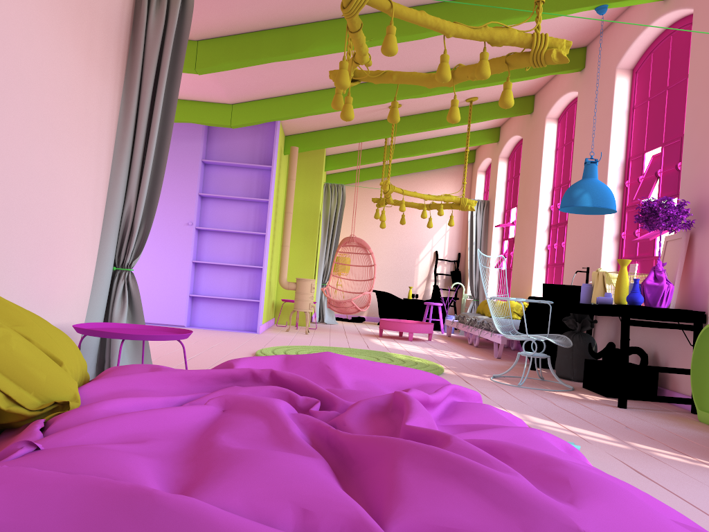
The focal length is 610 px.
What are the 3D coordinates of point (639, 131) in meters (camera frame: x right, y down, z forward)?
(3.15, -1.56, 6.79)

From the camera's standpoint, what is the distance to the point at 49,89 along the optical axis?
3.01 metres

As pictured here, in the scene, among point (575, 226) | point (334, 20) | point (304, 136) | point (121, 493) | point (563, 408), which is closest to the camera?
point (121, 493)

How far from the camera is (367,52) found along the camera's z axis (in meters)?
4.20

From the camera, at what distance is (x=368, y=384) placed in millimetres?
2380

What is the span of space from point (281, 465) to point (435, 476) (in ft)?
0.99

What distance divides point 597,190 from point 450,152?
8.38 meters

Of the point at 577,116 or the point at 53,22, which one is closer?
the point at 53,22

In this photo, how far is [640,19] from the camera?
6532 millimetres

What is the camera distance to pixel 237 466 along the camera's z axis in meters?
1.17

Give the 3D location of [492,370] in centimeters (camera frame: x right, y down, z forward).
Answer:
(150, 105, 665)

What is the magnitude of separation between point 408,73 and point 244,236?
4.62 meters

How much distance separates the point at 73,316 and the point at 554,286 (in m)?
4.71

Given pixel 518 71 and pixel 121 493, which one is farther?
pixel 518 71

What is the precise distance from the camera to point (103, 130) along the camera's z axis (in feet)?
12.2

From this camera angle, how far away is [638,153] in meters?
6.78

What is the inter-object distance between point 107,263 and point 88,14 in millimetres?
1442

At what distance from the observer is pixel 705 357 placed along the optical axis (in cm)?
466

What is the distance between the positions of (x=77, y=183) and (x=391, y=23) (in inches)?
79.4

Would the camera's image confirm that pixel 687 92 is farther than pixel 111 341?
Yes

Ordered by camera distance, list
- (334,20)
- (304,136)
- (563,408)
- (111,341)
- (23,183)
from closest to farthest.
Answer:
(23,183), (111,341), (563,408), (334,20), (304,136)

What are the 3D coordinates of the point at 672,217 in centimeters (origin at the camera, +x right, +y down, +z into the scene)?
(261, -45, 504)

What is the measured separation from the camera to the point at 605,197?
5.70 meters
